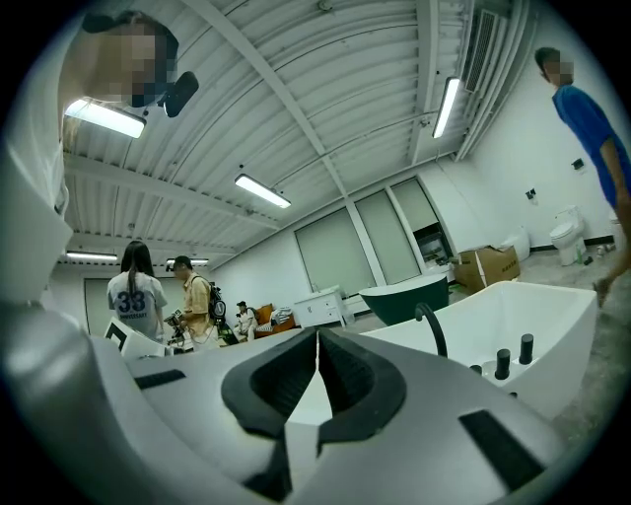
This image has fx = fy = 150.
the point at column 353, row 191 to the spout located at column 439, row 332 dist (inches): 136
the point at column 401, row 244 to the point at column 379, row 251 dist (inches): 21
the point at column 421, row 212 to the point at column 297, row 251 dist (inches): 127
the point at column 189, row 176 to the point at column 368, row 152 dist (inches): 118
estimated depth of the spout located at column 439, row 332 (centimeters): 27
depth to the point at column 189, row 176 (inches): 63
